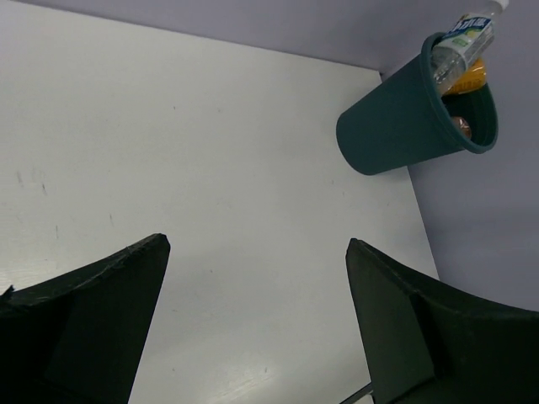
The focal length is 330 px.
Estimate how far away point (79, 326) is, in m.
0.081
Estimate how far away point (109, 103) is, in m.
0.476
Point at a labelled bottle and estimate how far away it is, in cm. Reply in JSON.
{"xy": [461, 46], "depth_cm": 54.2}
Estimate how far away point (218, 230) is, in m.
0.525
